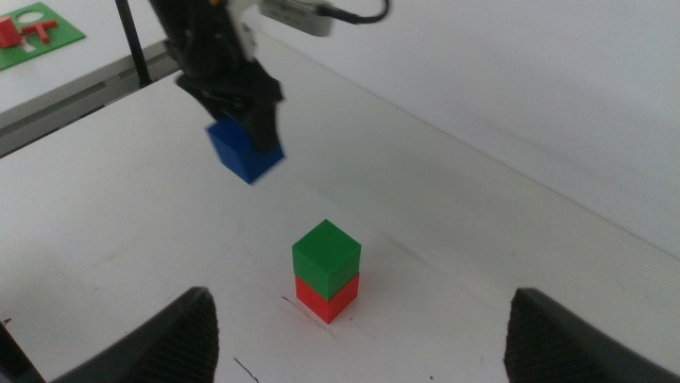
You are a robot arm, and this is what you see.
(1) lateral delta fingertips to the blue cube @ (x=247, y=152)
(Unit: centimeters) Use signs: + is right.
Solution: -8.8
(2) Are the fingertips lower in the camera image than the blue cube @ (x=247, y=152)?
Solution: Yes.
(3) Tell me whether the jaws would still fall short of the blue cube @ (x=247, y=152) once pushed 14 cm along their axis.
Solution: Yes.
